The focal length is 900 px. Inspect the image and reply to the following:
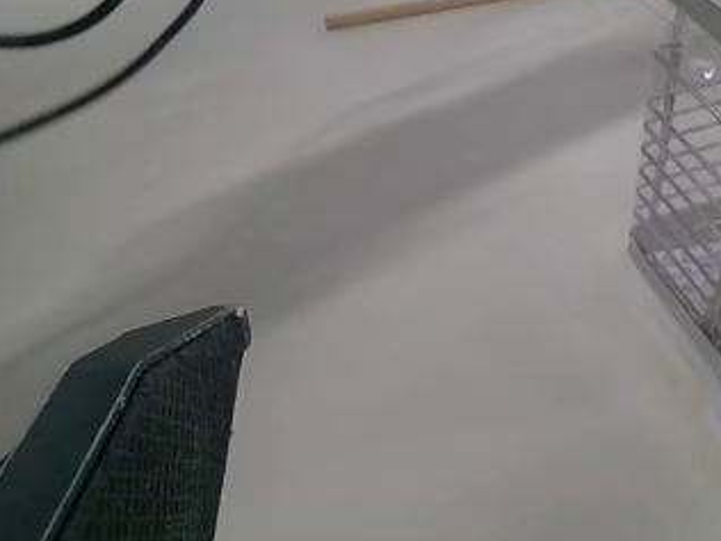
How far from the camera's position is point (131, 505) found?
0.071m

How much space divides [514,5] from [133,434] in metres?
0.514

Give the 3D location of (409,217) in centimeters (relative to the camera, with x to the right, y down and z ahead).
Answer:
(2.3, -2.4, 41.1)

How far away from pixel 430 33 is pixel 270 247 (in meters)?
0.194

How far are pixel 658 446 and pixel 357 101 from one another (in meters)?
0.251

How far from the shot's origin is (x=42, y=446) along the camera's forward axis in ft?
0.228

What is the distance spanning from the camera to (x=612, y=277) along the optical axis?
373 millimetres

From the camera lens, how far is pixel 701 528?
288 mm

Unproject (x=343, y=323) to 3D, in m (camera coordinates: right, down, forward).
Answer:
(-0.006, 0.021, 0.369)

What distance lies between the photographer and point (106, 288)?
0.397 metres

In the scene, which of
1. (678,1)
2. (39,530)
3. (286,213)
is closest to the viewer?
(39,530)

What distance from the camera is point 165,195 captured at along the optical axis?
17.26 inches

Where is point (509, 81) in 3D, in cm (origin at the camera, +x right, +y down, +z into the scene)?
(8.1, -10.3, 48.4)

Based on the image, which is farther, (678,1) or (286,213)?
(286,213)

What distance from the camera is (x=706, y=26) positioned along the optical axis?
0.260 m

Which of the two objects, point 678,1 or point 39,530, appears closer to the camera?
point 39,530

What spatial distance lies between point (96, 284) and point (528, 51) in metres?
0.267

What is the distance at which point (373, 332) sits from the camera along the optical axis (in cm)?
36.3

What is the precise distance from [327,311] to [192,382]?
289 mm

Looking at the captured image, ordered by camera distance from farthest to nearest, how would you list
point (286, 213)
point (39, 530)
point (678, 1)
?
1. point (286, 213)
2. point (678, 1)
3. point (39, 530)

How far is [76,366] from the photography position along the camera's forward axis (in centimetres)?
8.0

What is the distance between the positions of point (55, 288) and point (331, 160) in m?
0.141
